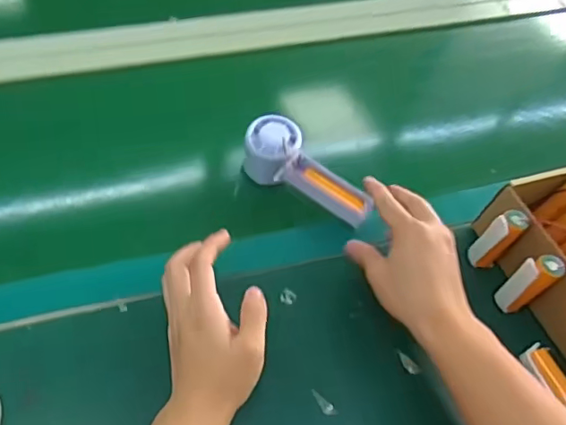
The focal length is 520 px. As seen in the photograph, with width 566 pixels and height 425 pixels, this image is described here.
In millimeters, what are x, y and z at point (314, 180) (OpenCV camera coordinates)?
(29, -34, 567)

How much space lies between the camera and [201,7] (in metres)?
1.180

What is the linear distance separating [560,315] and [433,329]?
0.157 meters

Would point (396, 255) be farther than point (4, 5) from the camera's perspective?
No

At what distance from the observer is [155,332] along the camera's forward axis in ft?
1.513

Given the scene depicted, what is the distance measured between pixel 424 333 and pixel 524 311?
161mm

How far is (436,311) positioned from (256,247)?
0.819 ft

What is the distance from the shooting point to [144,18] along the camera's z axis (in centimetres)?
113.5

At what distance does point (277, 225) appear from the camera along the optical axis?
2.078 feet

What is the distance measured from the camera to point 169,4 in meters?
1.123

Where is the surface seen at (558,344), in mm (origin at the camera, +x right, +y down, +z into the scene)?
(244, 121, 529)

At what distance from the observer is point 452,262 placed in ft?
1.515

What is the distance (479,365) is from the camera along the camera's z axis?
1.344ft

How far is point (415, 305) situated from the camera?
0.446 meters

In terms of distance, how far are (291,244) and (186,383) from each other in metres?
0.284

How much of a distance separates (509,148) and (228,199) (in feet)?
1.131

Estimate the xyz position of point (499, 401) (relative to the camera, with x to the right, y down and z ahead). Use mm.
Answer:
(146, 132, 395)

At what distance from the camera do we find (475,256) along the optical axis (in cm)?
55.8
